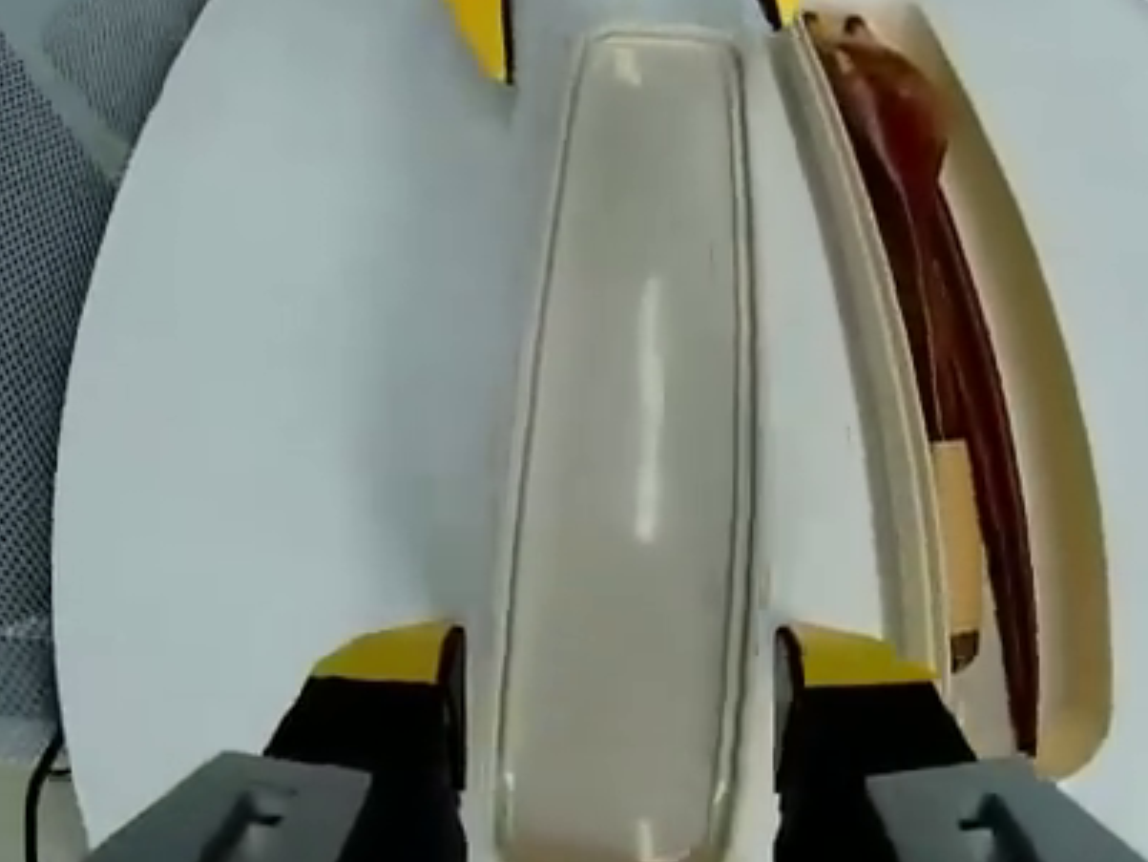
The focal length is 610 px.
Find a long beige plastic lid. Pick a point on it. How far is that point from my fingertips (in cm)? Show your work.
Where the fingertips would meet: pixel (656, 613), depth ≈ 12.8 cm
Long beige plastic lid: pixel (622, 617), depth ≈ 12.3 cm
Ahead = object depth − fingertip depth = 12.3 − 12.8 = -0.5 cm
Right of the fingertips ≈ -0.8 cm
Down from the fingertips ≈ -0.1 cm
Distance = √(ahead² + right² + down²) = √((-0.5)² + (-0.8)² + (-0.1)²) = 0.9 cm
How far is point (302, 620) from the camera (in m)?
0.123
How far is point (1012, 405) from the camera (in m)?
0.129
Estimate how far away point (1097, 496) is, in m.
0.105
